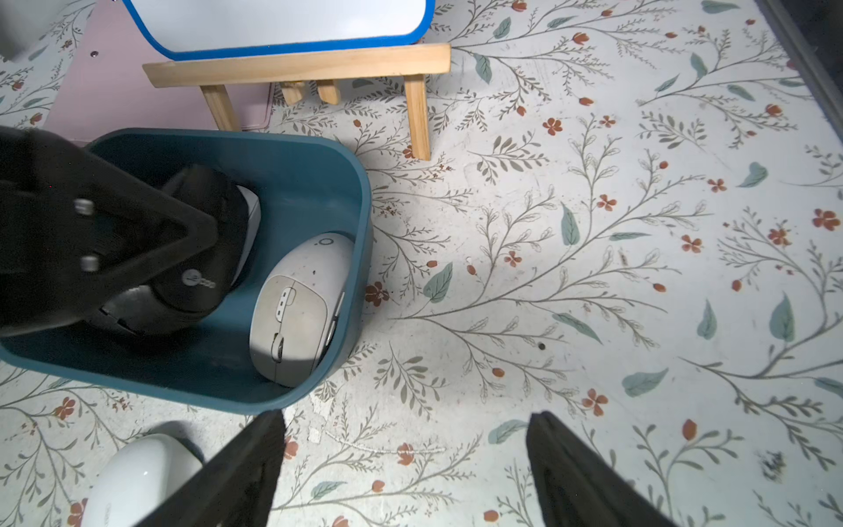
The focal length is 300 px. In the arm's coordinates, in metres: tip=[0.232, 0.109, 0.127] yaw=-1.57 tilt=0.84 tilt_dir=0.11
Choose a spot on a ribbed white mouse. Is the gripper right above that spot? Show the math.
Ribbed white mouse: pixel (303, 291)
Going straight down, the gripper lands at: (430, 403)
Gap right in the picture ~ -0.081 m
Gap up in the picture ~ 0.064 m
Picture right, in the arm's axes = (cos(yaw), sin(yaw)) = (cos(-1.57), sin(-1.57)) = (0.001, -1.000)
Picture up, in the arm's axes = (-sin(yaw), cos(yaw)) = (1.000, 0.001)
Move = gap right * picture right + gap up * picture up = -0.081 * (0.001, -1.000) + 0.064 * (1.000, 0.001) = (0.064, 0.081) m
New position = tip + move = (0.232, 0.109) + (0.064, 0.081) = (0.296, 0.190) m
Distance to move = sqrt(0.064**2 + 0.081**2) = 0.103 m
Lined up (within 0.02 m)? 0.103 >= 0.02, so no
